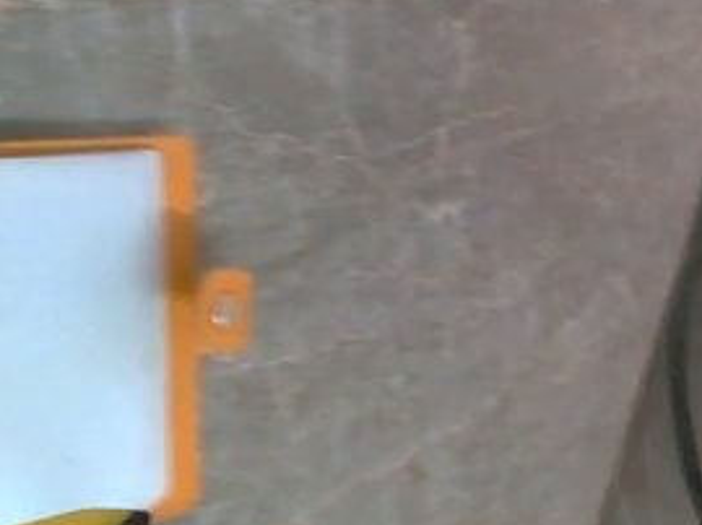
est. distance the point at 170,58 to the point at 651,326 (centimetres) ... 39.1
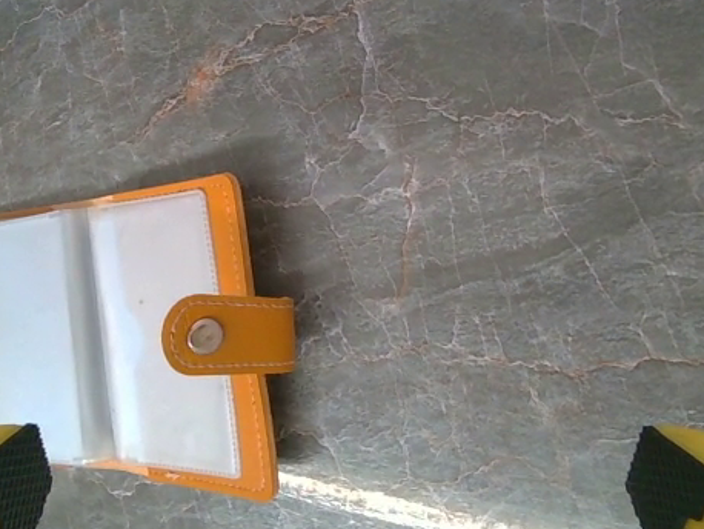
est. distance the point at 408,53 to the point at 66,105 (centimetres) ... 14.1
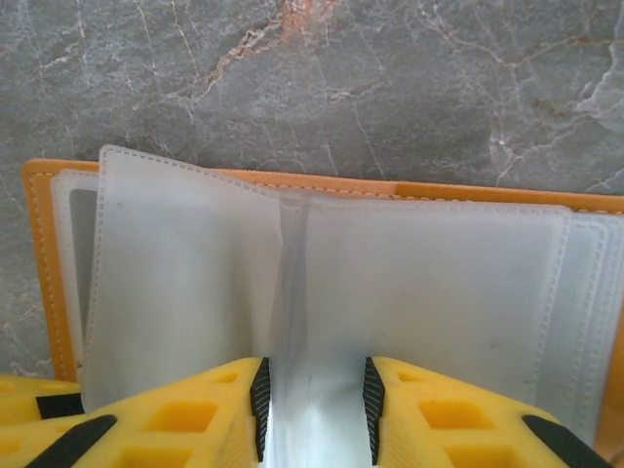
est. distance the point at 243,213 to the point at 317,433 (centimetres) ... 5.8
